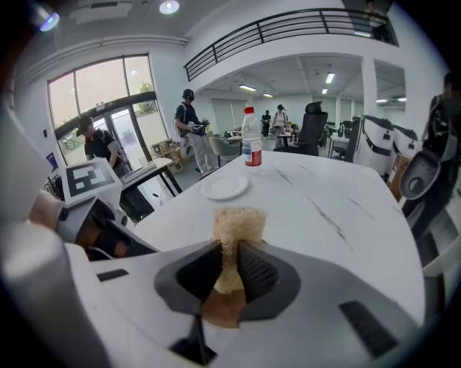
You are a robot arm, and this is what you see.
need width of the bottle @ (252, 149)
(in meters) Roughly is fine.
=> about 0.06 meters
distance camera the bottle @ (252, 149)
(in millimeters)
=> about 337 millimeters
